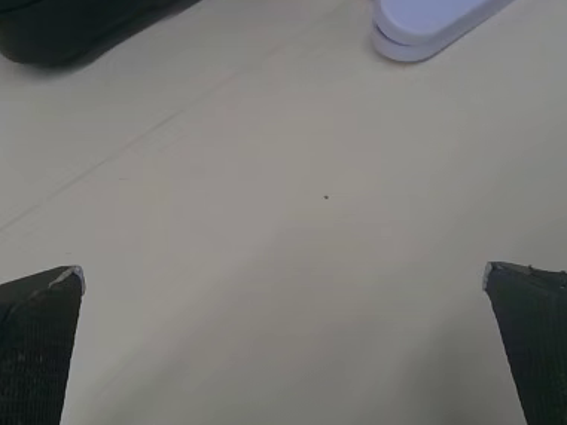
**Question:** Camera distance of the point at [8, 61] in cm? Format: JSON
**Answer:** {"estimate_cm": 25.4}

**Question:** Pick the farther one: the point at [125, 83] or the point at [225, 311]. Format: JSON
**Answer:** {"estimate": "point at [125, 83]"}

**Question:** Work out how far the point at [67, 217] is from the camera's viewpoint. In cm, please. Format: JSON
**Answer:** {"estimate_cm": 19.5}

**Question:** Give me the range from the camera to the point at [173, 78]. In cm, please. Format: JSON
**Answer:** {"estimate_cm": 23.2}

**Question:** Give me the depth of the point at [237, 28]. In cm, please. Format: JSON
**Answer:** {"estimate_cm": 24.5}

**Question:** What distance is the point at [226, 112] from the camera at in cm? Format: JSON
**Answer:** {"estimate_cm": 21.6}

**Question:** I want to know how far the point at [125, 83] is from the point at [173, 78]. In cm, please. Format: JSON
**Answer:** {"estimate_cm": 2.0}

